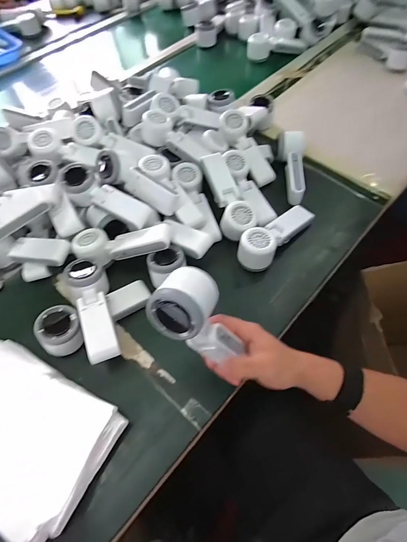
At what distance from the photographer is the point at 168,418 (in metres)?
0.414

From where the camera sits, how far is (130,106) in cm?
63.2

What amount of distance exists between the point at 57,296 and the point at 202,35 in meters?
0.864

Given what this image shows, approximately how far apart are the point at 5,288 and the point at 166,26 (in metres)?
1.149

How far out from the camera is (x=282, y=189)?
0.635 meters

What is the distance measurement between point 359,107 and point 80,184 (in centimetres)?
62.7

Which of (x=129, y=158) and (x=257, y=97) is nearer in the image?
(x=129, y=158)

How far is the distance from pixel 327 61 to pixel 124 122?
60.2cm

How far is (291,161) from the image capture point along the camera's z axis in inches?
23.94

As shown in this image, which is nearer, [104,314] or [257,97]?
[104,314]

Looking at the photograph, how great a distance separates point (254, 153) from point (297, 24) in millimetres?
555

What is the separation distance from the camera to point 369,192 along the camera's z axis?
617 mm

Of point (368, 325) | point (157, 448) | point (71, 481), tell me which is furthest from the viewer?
point (368, 325)

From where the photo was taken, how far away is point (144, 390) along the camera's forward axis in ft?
1.444

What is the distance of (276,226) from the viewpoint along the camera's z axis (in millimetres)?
551

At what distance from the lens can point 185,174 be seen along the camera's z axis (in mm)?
584

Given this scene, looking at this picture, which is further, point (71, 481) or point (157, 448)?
point (157, 448)

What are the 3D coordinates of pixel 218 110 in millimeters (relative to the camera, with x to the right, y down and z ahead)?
(34, -375, 728)

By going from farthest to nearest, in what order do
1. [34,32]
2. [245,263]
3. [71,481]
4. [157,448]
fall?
1. [34,32]
2. [245,263]
3. [157,448]
4. [71,481]

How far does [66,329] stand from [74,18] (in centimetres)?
126.4

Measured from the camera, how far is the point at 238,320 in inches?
14.41

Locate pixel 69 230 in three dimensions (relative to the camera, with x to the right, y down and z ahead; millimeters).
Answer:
(-219, -67, 513)
